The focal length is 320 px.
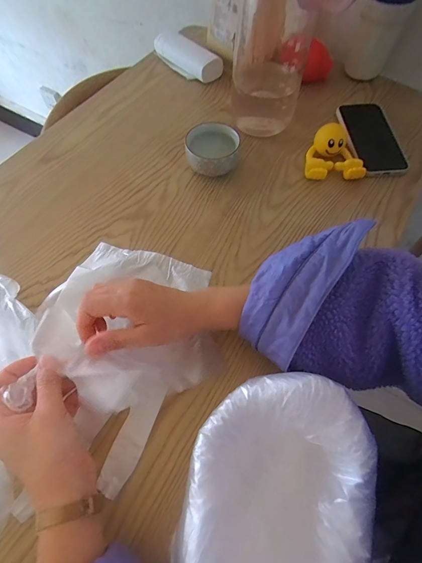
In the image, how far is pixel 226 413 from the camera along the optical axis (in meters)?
0.258

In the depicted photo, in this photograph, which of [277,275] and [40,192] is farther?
[40,192]

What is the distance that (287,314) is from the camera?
297 millimetres

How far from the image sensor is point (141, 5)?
30.67 inches

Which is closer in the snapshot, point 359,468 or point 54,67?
point 359,468

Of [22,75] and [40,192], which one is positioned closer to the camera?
[40,192]

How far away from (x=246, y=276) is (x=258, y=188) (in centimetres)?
15.9

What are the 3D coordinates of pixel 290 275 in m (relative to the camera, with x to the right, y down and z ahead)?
(0.076, -0.006, 0.304)

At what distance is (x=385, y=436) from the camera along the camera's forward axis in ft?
1.460

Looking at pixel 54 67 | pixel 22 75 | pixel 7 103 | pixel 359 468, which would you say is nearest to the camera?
pixel 359 468

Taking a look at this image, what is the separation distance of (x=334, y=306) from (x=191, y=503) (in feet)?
0.663

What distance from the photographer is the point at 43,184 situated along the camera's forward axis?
0.494 metres

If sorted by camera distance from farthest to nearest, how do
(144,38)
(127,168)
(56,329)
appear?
(144,38)
(127,168)
(56,329)

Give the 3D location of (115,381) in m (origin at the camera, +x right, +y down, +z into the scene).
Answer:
(-0.083, 0.086, 0.275)

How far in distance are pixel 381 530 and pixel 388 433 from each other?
12.3cm

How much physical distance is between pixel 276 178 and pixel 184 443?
0.397m

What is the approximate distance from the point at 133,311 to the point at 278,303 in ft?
0.452

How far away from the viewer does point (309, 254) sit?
12.25 inches

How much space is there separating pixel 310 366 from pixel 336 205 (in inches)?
10.38

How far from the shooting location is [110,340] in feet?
0.977

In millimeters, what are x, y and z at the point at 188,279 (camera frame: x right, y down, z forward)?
(-29, -2, 409)

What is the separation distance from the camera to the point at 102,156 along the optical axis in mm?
519

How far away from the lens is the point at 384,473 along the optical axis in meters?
0.413
